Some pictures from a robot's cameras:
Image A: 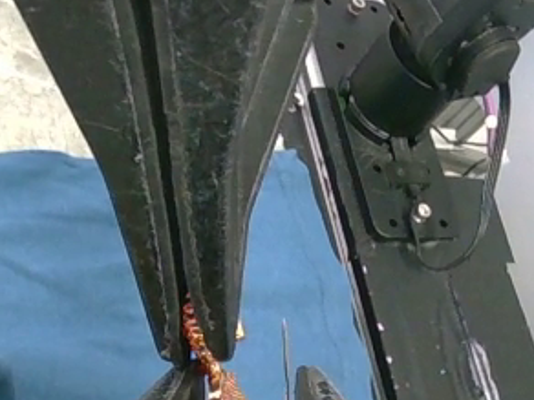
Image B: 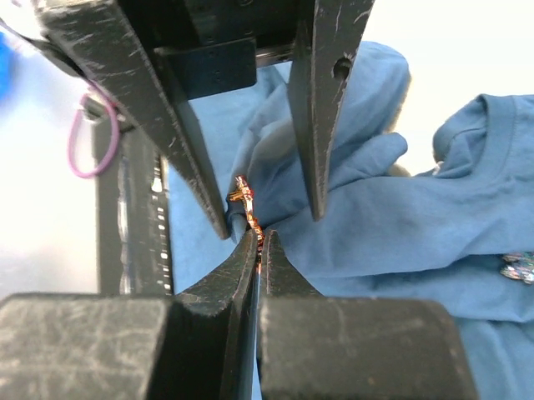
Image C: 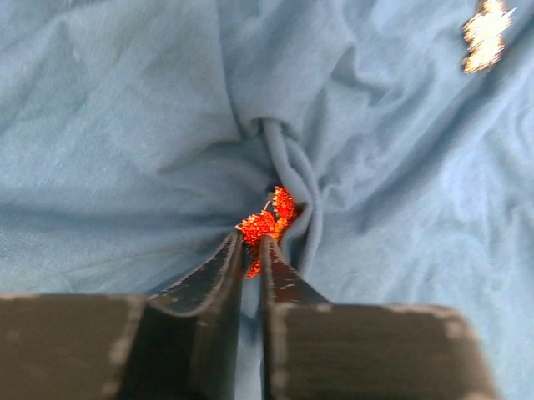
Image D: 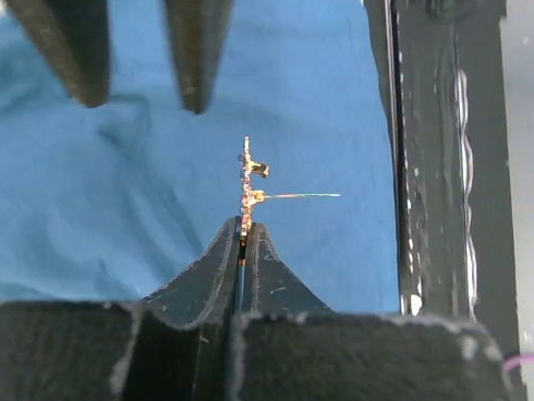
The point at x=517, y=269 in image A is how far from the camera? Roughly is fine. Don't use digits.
forty-eight centimetres

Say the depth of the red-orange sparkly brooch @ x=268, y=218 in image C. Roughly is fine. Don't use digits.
fifteen centimetres

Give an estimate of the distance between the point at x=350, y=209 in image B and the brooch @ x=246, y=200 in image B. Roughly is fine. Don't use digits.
eight centimetres

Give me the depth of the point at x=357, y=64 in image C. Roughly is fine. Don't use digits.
fifteen centimetres

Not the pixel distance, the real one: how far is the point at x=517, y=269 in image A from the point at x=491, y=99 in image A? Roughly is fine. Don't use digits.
fourteen centimetres

